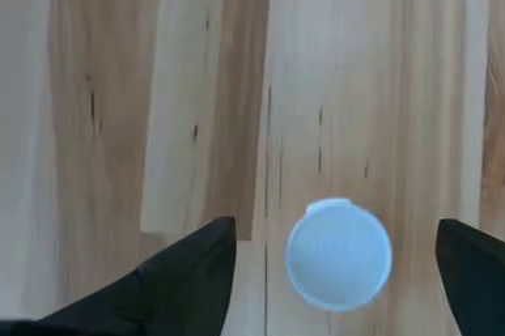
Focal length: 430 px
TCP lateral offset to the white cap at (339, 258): 0.2 centimetres left
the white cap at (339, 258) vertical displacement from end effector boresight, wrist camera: 0.3 centimetres down
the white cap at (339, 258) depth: 10.6 centimetres
